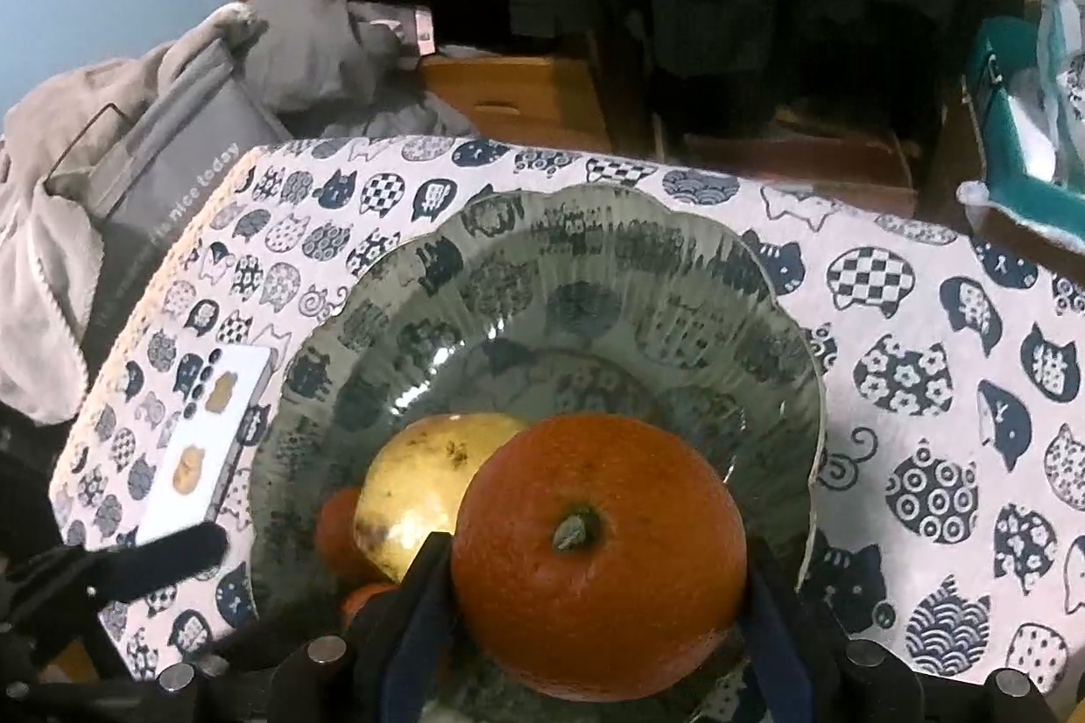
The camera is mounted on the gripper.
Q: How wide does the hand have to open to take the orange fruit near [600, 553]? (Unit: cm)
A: 5.8 cm
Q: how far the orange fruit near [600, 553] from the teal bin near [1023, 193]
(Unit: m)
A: 0.381 m
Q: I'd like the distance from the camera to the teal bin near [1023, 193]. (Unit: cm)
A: 26.2 cm
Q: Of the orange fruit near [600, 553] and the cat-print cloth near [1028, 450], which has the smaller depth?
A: the orange fruit
